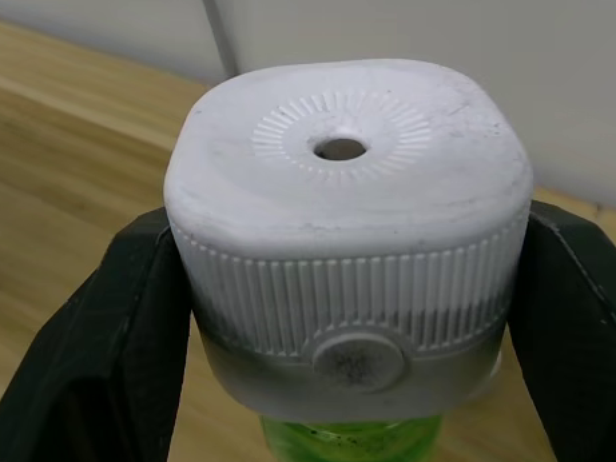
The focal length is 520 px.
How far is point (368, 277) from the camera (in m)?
0.067
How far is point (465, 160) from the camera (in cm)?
7.6
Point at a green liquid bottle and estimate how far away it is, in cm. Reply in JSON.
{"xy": [350, 446], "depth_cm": 9.1}
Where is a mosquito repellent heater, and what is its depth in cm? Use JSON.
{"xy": [350, 226], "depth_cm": 6.6}
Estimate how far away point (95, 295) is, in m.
0.069
